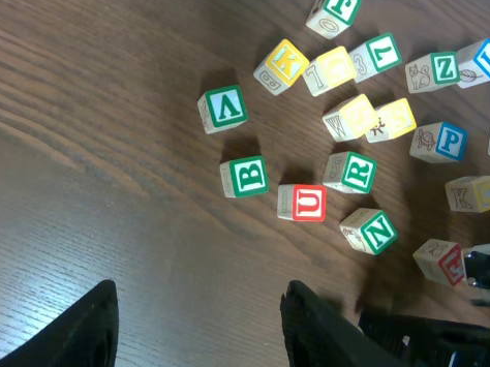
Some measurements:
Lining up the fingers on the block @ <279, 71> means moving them three inches to the right and one inch up.
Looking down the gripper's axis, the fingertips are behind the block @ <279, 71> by nine inches.
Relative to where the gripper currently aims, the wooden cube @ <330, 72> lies four inches to the right and one inch up.
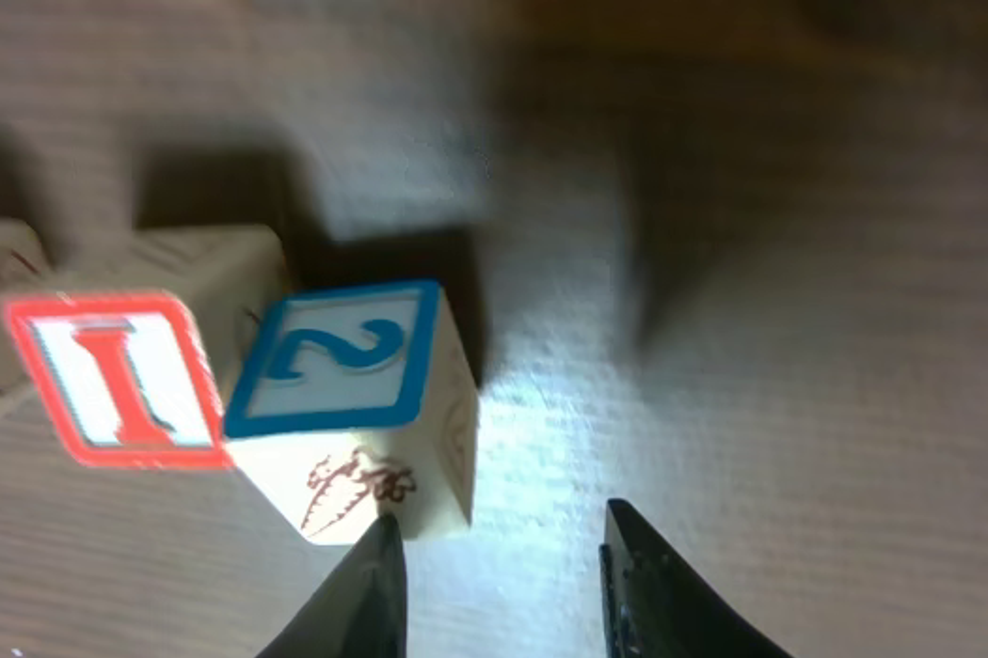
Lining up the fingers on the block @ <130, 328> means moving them two inches to the left and one inch up.
